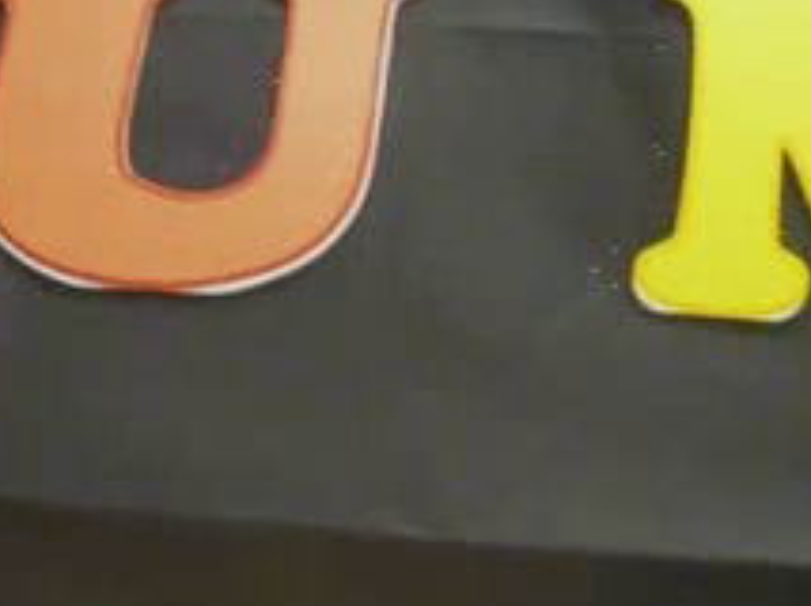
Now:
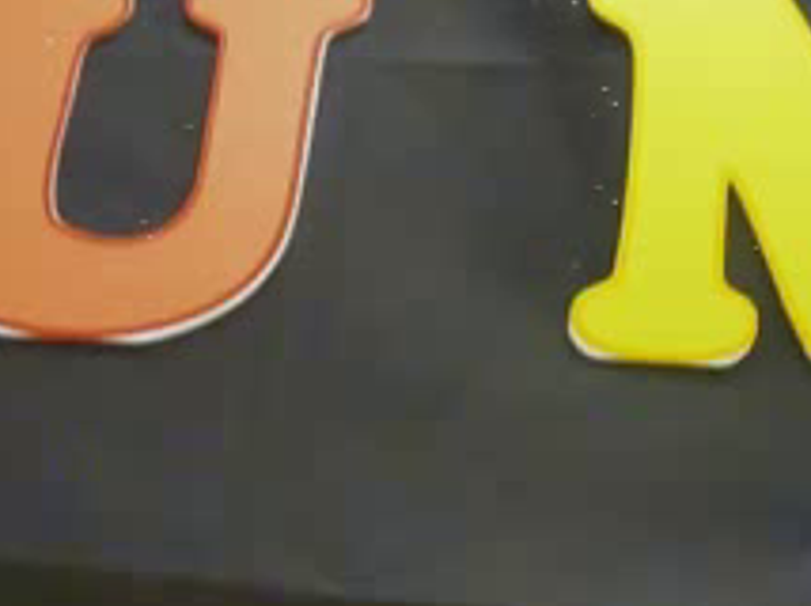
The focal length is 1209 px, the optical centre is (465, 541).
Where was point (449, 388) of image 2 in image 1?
[515, 340]
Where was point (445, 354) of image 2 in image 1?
[511, 308]
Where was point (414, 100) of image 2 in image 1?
[480, 64]
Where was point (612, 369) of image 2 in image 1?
[673, 323]
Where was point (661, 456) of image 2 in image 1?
[716, 406]
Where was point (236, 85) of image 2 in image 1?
[307, 46]
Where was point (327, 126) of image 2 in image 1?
[398, 88]
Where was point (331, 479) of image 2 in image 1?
[408, 427]
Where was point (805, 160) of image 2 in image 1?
out of view
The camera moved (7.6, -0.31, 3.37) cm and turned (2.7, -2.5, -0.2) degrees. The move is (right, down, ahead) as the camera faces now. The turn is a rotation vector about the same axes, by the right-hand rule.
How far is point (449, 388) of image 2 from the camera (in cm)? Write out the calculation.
Match in image 1: (515, 340)
Lens distortion: too large to triangulate
Depth ≈ 70.6 cm
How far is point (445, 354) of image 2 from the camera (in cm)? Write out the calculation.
Match in image 1: (511, 308)
Lens distortion: too large to triangulate
Depth ≈ 70.7 cm
